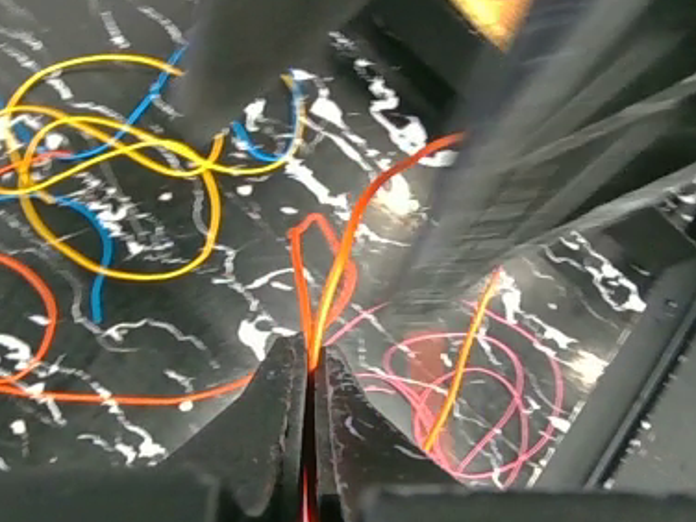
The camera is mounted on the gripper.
The spot at pixel (459, 206) is how far from the camera? Report lengths in cm. Answer: 12.9
What's the camera depth reading for the spot at pixel (154, 54)? Report lengths in cm. Answer: 45.7
If I'm looking through this camera, how far away is the spot at pixel (358, 134)? Report lengths in cm. Answer: 48.2
How long would a straight line from the spot at pixel (358, 134) to the spot at pixel (154, 54) be? Report lengths in cm. Answer: 14.1
